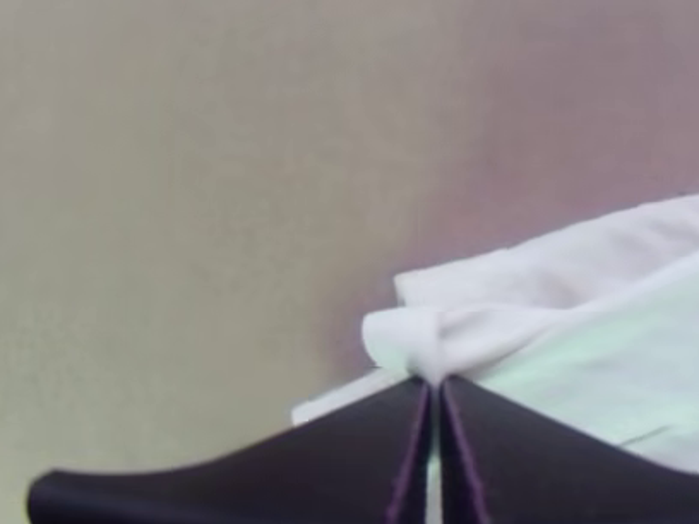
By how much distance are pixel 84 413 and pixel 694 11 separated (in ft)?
0.74

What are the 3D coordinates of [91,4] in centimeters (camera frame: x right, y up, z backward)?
(-8.1, 7.6, -15.5)

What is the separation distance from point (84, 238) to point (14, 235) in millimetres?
26

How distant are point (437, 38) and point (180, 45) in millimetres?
73

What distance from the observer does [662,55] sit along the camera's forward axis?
0.493 ft

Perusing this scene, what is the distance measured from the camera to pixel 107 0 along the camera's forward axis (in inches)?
6.09

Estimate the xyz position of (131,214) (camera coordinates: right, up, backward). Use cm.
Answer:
(-6.3, 1.3, -16.0)

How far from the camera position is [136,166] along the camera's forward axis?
0.16 m

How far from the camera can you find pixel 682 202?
0.15 m

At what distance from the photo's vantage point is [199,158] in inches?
6.23

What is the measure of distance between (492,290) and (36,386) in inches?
5.56

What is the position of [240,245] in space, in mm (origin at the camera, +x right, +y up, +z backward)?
(-30, 4, -160)

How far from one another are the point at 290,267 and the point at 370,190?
30 mm

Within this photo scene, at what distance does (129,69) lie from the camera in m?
0.16

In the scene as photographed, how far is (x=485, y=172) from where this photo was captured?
0.511 ft

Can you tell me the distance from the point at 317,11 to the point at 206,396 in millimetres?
113

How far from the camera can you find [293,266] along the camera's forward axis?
16.0 centimetres

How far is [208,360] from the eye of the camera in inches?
6.44
